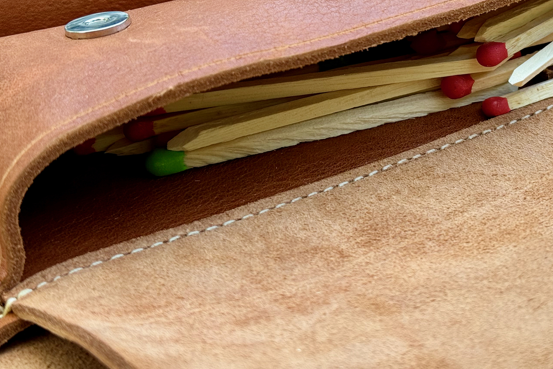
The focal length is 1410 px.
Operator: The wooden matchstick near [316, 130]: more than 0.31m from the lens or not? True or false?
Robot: False
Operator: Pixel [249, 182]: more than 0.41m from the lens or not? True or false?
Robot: False
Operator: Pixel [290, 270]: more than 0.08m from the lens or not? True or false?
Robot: True
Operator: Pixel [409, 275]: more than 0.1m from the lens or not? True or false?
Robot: True
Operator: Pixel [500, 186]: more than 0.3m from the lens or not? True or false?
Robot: False
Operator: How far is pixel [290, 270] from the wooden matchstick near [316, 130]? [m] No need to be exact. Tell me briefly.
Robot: A straight line from pixel [290, 270] to the wooden matchstick near [316, 130] would be 0.03m long.
